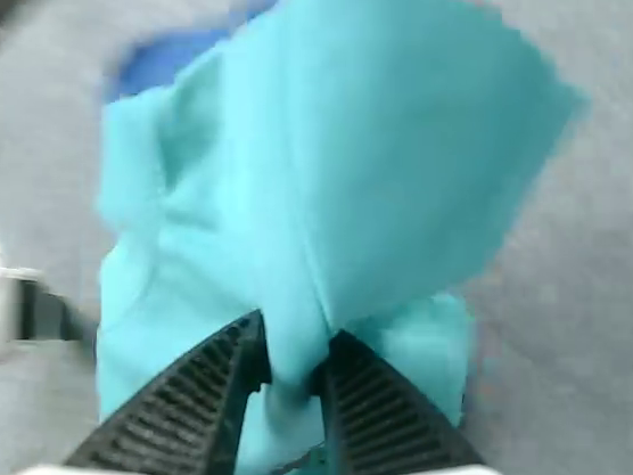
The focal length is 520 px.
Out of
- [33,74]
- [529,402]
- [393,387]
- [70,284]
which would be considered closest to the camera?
[393,387]

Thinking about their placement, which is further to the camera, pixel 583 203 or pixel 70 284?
pixel 70 284

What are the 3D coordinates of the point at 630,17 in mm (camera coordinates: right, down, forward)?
(194, -136, 322)

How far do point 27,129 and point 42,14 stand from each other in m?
0.13

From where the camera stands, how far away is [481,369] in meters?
0.28

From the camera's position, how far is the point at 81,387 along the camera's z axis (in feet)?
1.15

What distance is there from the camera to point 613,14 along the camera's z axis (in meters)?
0.33

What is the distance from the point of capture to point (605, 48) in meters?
0.32

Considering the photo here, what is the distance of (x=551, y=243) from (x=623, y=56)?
0.13 meters

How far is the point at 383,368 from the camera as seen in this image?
108mm

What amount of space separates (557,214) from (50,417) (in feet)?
1.15

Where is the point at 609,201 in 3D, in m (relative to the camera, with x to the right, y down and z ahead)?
(0.164, -0.020, 0.292)

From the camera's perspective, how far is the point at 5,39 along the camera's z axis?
49.2 cm

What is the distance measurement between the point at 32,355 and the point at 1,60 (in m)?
0.29

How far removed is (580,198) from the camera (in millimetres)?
297

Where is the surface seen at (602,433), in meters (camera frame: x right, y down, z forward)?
(0.142, 0.097, 0.258)

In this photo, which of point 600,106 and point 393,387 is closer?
point 393,387

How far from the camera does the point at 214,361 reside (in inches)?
4.20

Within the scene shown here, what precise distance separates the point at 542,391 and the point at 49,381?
318mm

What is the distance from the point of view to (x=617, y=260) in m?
0.28

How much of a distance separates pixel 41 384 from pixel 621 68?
1.411ft

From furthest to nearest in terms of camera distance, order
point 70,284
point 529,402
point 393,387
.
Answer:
point 70,284
point 529,402
point 393,387

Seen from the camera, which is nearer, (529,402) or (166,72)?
(529,402)
